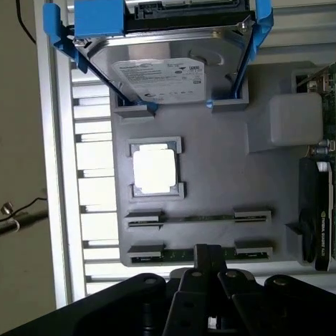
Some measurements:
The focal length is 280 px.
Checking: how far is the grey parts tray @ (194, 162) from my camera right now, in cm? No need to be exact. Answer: 29 cm.
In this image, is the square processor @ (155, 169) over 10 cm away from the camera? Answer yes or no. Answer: Yes.
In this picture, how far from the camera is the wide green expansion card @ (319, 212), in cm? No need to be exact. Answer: 21 cm.
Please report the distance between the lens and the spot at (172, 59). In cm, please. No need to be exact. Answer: 18 cm.
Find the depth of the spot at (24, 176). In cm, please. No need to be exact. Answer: 123 cm.
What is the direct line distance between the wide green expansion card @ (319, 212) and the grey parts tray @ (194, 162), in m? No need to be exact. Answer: 0.13 m.
